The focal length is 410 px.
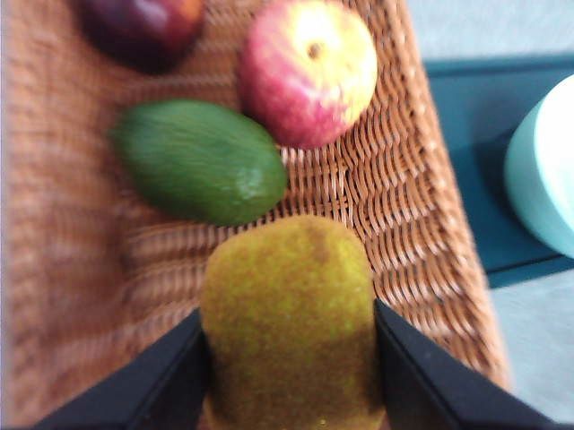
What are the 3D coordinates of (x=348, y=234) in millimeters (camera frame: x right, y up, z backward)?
(15, -5, -111)

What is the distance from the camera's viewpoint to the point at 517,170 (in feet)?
0.839

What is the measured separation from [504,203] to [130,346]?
24.5cm

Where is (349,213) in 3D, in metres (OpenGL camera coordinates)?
(0.032, 0.001, -0.237)

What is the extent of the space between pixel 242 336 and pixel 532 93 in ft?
1.013

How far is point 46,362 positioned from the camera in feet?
0.486

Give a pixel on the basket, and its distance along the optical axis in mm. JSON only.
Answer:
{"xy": [422, 225], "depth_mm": 201}

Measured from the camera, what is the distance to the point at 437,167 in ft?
0.649

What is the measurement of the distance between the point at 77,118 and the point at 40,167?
3.7 cm

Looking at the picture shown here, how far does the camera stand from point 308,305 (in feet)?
0.309

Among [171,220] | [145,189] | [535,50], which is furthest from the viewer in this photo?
[535,50]

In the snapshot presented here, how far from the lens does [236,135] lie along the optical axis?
186 millimetres

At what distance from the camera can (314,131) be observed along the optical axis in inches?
7.62

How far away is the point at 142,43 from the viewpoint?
0.197m

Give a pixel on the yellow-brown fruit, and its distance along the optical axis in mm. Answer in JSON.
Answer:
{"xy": [287, 322], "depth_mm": 93}

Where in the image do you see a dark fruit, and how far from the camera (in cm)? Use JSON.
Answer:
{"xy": [143, 28], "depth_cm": 19.2}

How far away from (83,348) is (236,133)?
0.112m

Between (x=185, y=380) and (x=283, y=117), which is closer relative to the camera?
(x=185, y=380)

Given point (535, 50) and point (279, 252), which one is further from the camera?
point (535, 50)

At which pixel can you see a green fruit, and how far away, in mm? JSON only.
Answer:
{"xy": [200, 161], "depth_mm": 181}

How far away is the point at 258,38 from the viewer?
0.616 feet

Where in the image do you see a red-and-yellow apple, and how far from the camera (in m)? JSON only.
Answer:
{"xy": [308, 71], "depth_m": 0.183}
